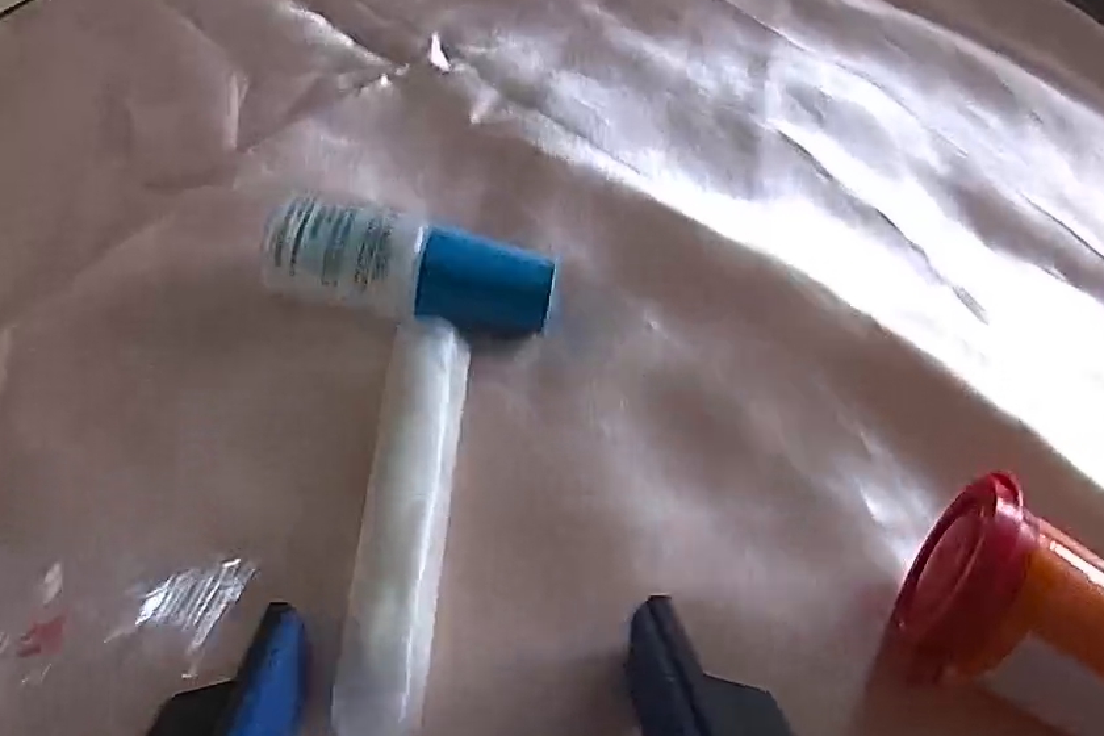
<question>Tap the blue cap at column 483, row 284 on its side farthest from the orange candy tube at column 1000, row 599. Does it scoot right or left as the camera sees it?</question>
<answer>Right.</answer>
<question>Interpolating halfway from the orange candy tube toward the blue cap at column 483, row 284, is the new point to the right or left of where you started?</question>
<answer>Left.</answer>
<question>Suppose the orange candy tube and the blue cap at column 483, row 284 traded spots. Would the orange candy tube then be farther from the camera than the blue cap at column 483, row 284?</question>
<answer>Yes.</answer>
